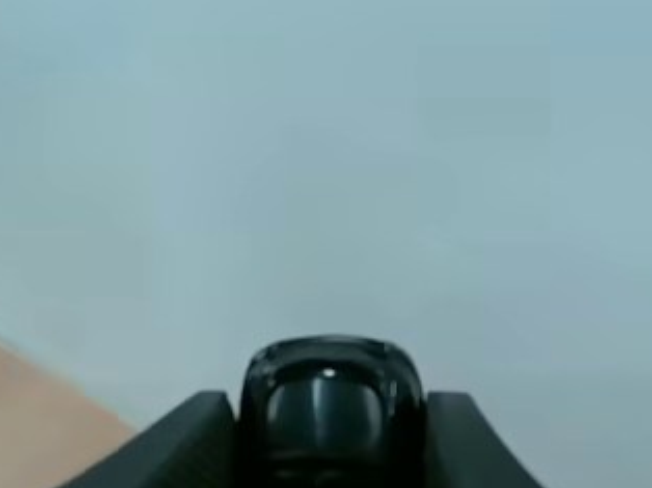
Given the small black car near (329, 403) and the spot at (559, 202), return the one farther from the camera.
(a) the small black car near (329, 403)
(b) the spot at (559, 202)
(b)
Given the spot at (503, 327) and the spot at (607, 71), return the one farther from the camera.
(a) the spot at (503, 327)
(b) the spot at (607, 71)
(a)
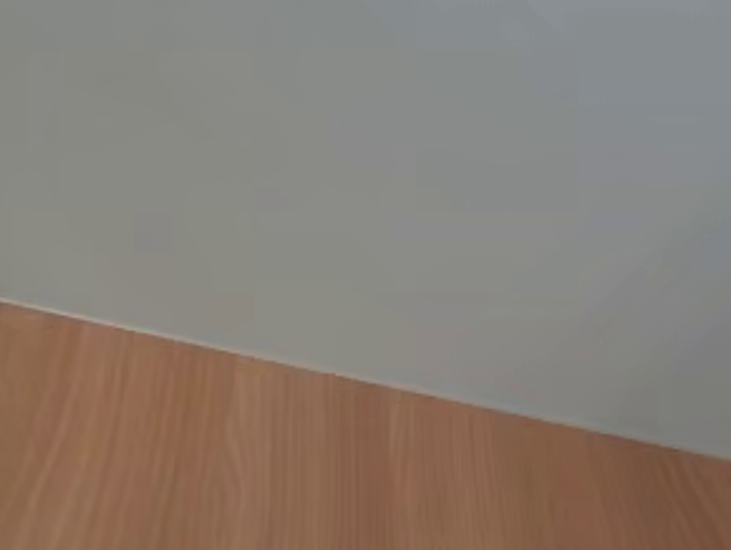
Given the spot at (727, 29) and the spot at (702, 286), return the one farther from the camera.
(a) the spot at (702, 286)
(b) the spot at (727, 29)
(a)
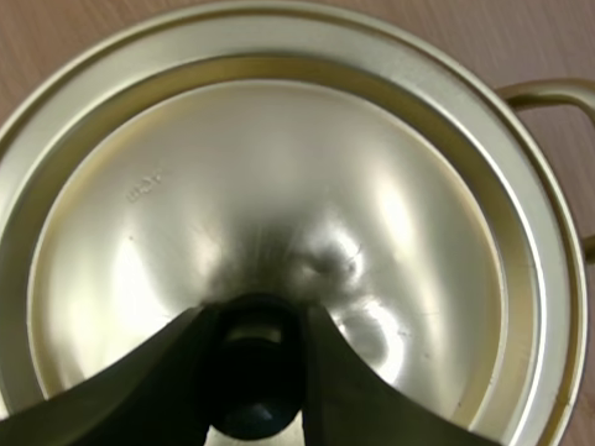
Given the black knob near (257, 382) and the lid near (381, 223), return the one farther from the camera.
(a) the black knob
(b) the lid
(b)
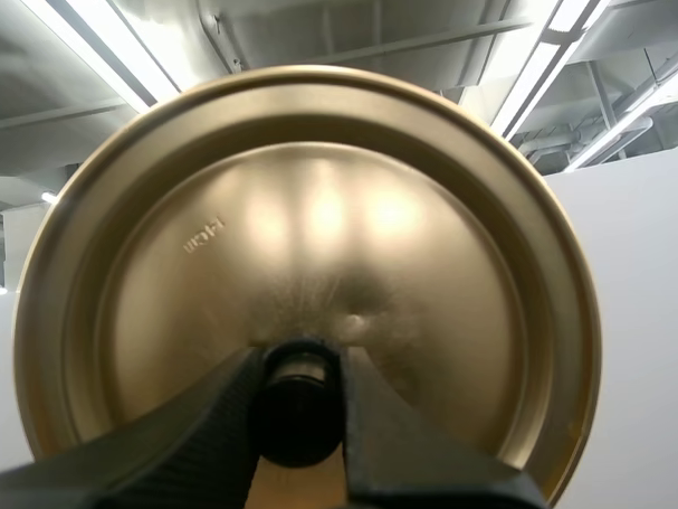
Given the spot at (528, 90) and the spot at (569, 198), return the one farther from the camera.
(a) the spot at (528, 90)
(b) the spot at (569, 198)
(a)
